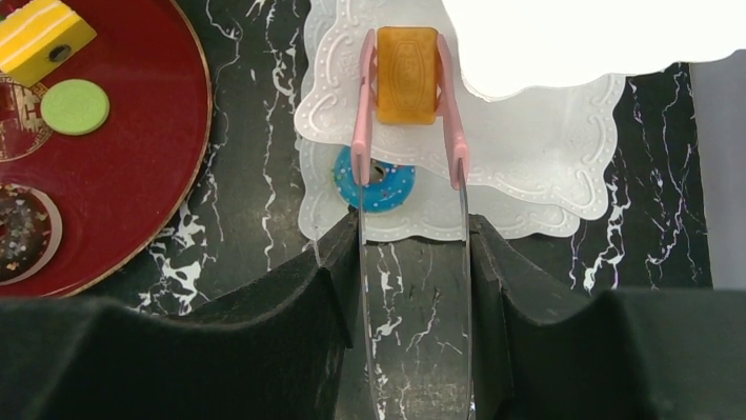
Which of these two is farther away from the gripper's fingertips: the blue donut seen at (385, 193) or the yellow cake slice seen at (41, 35)?
Options: the blue donut | the yellow cake slice
Answer: the yellow cake slice
Horizontally, is the green round cookie seen at (75, 99) on the left of the gripper?
Options: No | Yes
Answer: Yes
Tell me if the red round tray seen at (116, 173) is on the left or right side of the fingertips as seen in the image.
Options: left | right
Answer: left
